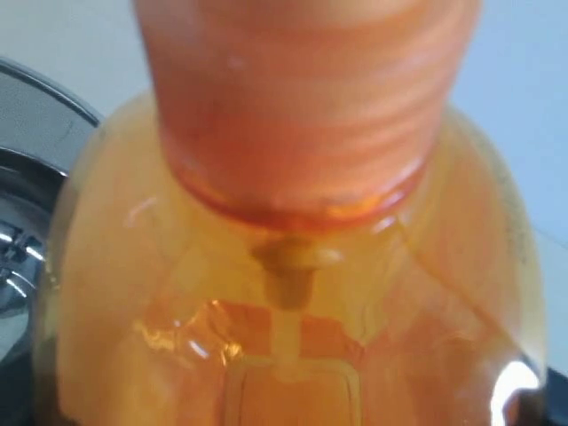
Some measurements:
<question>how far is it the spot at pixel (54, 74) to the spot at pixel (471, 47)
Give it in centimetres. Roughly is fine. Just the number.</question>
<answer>32</answer>
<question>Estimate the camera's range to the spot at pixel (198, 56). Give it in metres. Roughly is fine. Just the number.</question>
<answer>0.34</answer>
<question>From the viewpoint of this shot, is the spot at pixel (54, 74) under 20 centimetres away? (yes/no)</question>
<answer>no</answer>
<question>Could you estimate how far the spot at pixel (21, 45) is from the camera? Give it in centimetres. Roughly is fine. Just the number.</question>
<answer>31</answer>
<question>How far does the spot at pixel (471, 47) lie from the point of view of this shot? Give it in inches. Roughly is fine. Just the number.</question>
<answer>14</answer>
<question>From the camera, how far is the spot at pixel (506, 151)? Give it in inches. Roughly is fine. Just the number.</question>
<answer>17</answer>
